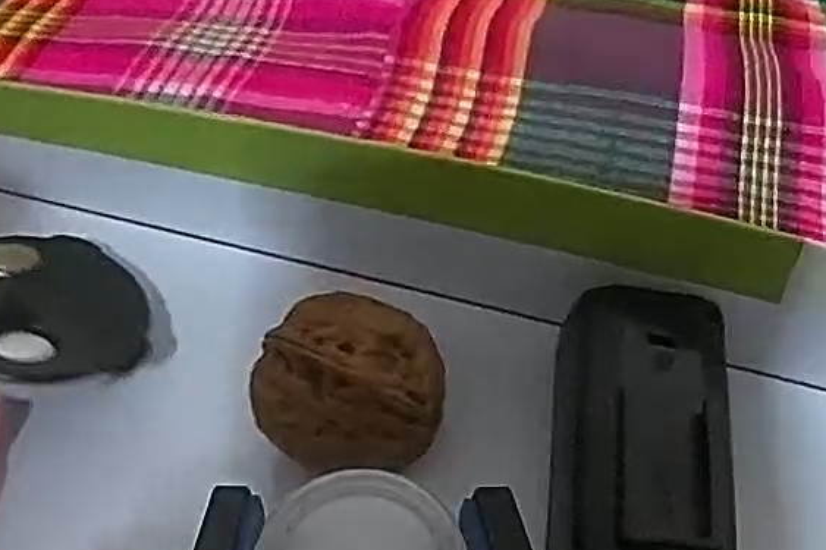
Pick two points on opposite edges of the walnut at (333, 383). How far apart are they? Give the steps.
Actual size ≈ 3.0 cm
Opposite edges: (248, 383), (445, 383)
Size in pixels = 445 - 248 = 197 px
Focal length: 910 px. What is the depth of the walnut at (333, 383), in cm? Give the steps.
Distance = focal length × actual size / size in pixels = 910 × 3.0 / 197 = 13.9 cm
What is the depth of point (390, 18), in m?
0.219
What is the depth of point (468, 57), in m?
0.207
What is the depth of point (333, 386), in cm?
13.2
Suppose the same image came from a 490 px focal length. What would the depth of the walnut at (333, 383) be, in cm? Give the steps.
Distance = focal length × actual size / size in pixels = 490 × 3.0 / 197 = 7.5 cm
